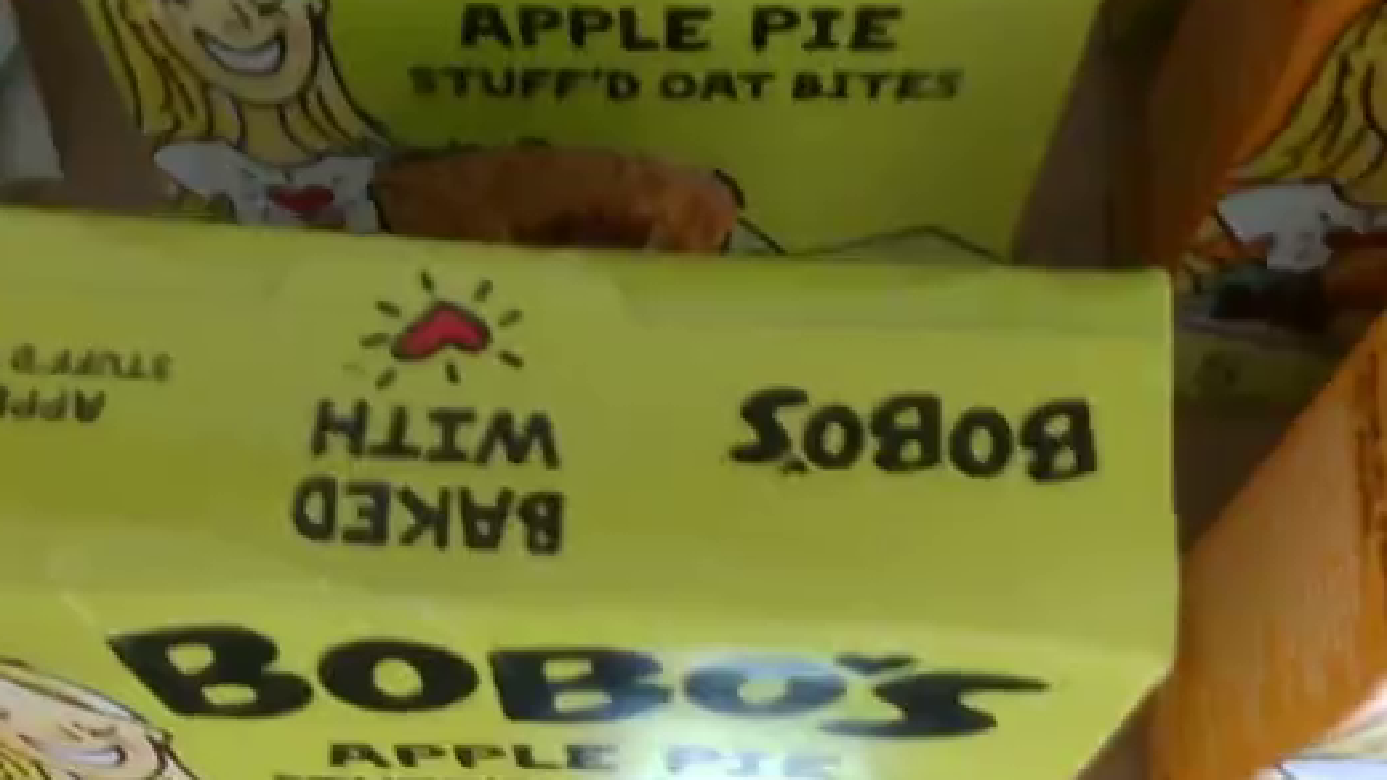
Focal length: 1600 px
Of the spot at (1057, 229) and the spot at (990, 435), the spot at (990, 435) is higher.
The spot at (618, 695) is 13.0 centimetres above the shelf.
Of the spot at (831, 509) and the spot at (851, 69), the spot at (831, 509) is higher.
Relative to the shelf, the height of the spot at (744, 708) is 12.7 centimetres.
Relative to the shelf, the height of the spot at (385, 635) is 14.4 centimetres.
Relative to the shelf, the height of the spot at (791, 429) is 15.1 centimetres.
